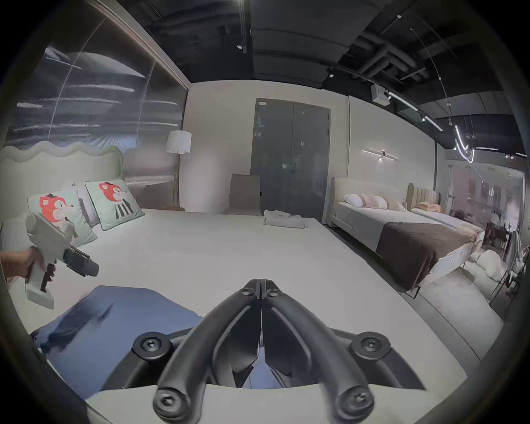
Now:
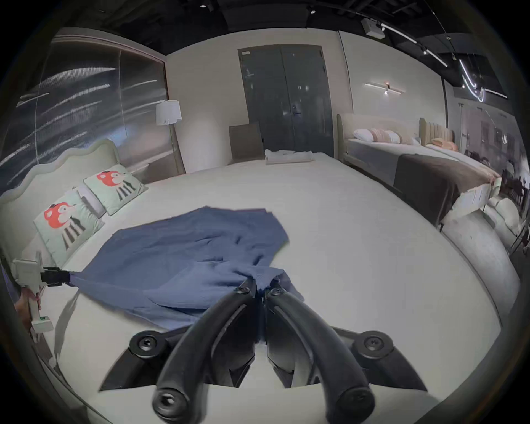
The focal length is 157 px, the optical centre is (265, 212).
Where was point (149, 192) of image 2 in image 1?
[145, 218]
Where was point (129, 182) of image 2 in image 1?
[128, 203]
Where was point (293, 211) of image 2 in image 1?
[288, 282]
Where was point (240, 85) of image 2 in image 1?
[250, 132]
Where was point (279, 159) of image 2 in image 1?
[276, 221]
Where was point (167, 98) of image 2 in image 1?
[181, 124]
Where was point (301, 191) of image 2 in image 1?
[295, 262]
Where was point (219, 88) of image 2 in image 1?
[231, 131]
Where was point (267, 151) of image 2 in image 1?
[266, 212]
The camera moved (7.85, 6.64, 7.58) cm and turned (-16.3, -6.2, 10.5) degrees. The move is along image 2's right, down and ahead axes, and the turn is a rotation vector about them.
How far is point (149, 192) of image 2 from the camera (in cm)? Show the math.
Same point in image 1: (145, 218)
Lens distortion: too large to triangulate
Depth ≈ 93.8 cm
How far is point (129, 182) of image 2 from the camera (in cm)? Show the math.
Same point in image 1: (128, 203)
Lens distortion: too large to triangulate
Depth ≈ 89.2 cm
